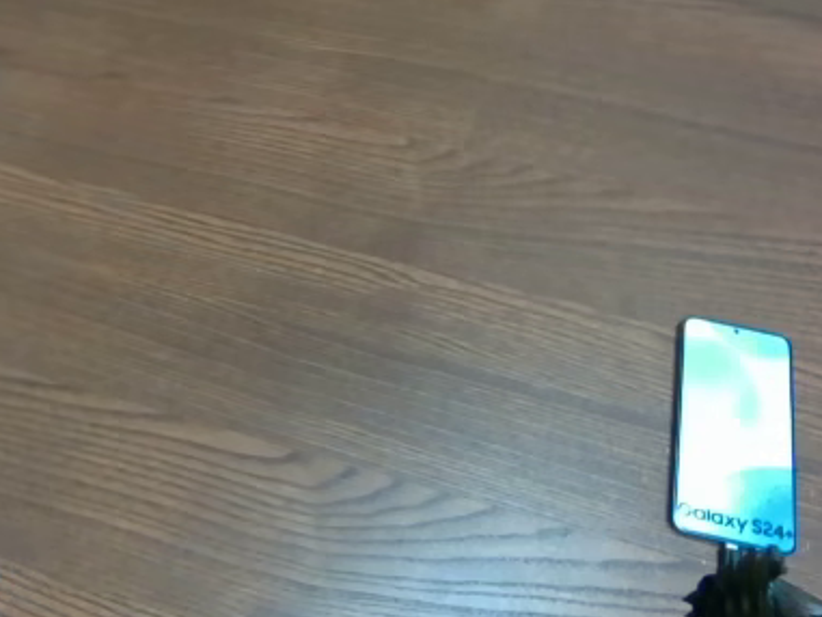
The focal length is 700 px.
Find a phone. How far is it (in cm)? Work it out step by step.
Location: (736, 393)
Edge pixels: (676, 435), (792, 435)
Apparent span = 792 − 676 = 116 px
Actual span ≈ 7.9 cm
Distance from the camera = focal length × actual span ÷ apparent span = 700 × 7.9 ÷ 116 = 47.7 cm
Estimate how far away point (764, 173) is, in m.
0.567
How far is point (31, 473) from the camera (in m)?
0.454
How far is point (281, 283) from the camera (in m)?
0.518
